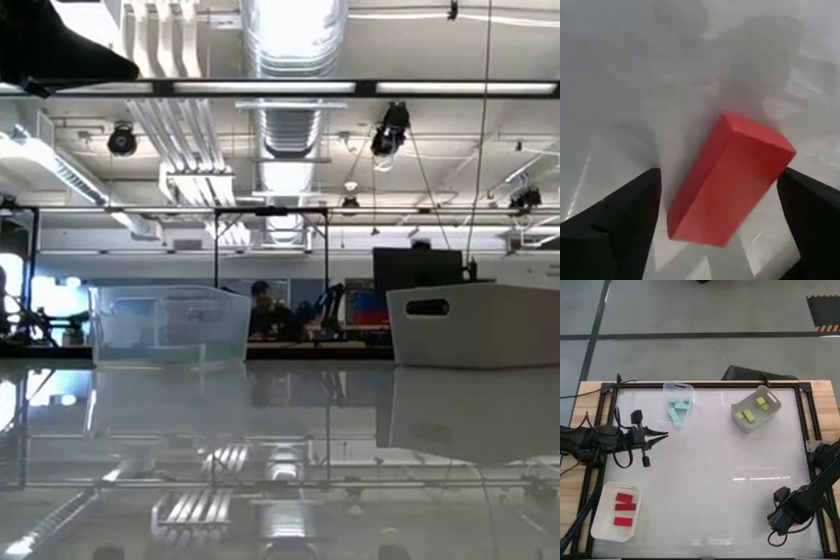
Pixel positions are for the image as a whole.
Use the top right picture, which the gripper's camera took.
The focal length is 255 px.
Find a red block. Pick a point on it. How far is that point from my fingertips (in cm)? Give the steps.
Where the fingertips would meet: pixel (725, 181), depth ≈ 10.9 cm
Red block: pixel (687, 218), depth ≈ 11.0 cm
Forward = object depth - fingertip depth = 11.0 - 10.9 = 0.1 cm
Right of the fingertips ≈ -1.7 cm
Down from the fingertips ≈ 1.6 cm
Distance = √(forward² + right² + down²) = √(0.1² + (-1.7)² + 1.6²) = 2.3 cm
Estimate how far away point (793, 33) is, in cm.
9.1
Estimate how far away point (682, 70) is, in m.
0.094
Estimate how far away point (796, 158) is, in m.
0.125
